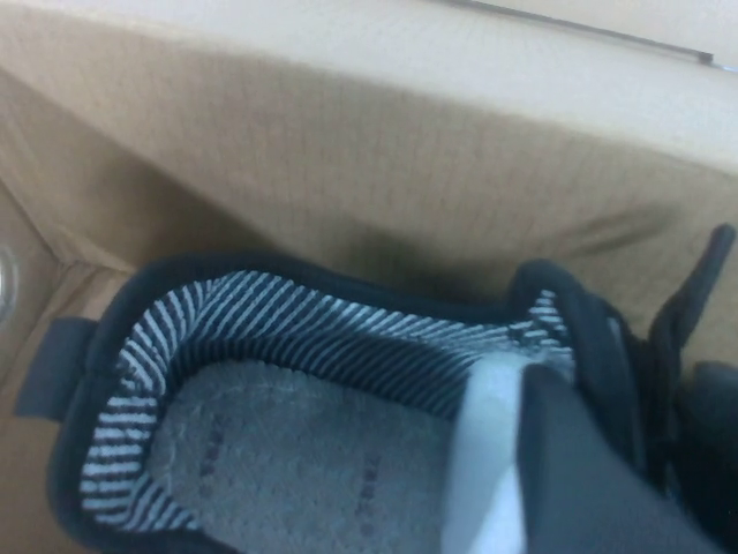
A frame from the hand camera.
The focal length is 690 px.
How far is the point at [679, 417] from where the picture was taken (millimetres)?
107 mm
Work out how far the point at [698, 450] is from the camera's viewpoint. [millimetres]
103 mm
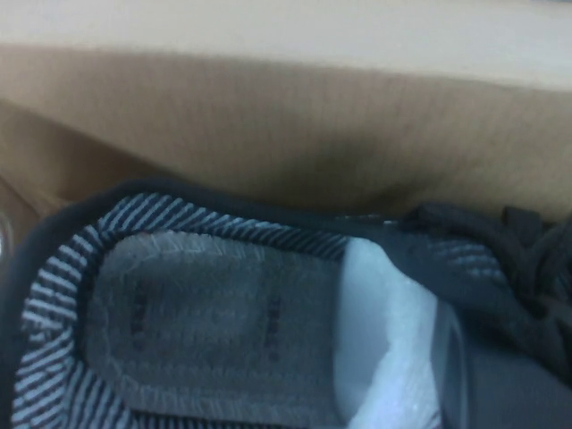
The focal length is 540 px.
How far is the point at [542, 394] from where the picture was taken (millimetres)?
75 mm
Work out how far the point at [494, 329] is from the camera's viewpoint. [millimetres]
94 mm
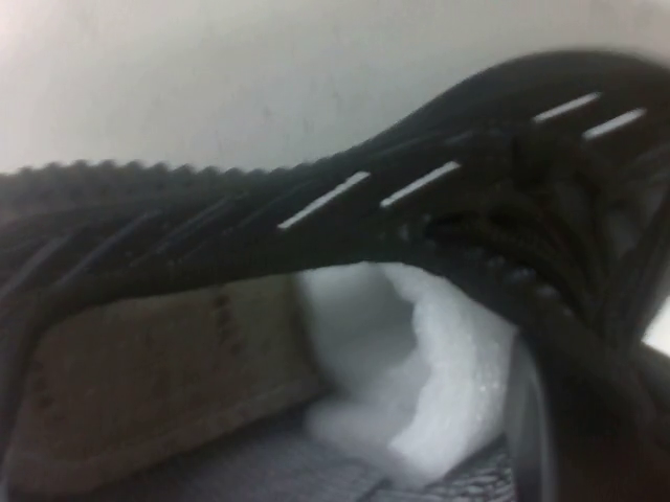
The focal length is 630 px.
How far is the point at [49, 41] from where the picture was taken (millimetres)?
162 mm
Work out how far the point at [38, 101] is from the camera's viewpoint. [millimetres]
163 mm
